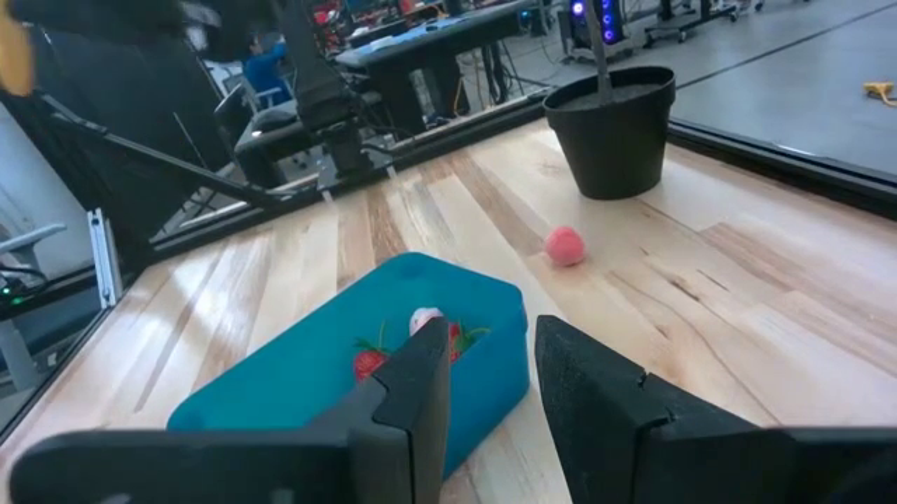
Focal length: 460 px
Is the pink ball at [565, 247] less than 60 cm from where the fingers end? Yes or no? Yes
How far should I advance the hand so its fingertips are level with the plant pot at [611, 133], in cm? About 31.9 cm
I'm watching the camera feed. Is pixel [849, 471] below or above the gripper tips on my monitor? Below
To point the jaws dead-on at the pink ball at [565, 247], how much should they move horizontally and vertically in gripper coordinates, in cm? Right: 8.4 cm, then down: 7.1 cm
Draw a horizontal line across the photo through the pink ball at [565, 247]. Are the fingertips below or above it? Below
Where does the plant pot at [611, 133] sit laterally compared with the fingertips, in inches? Right: 5.2 in
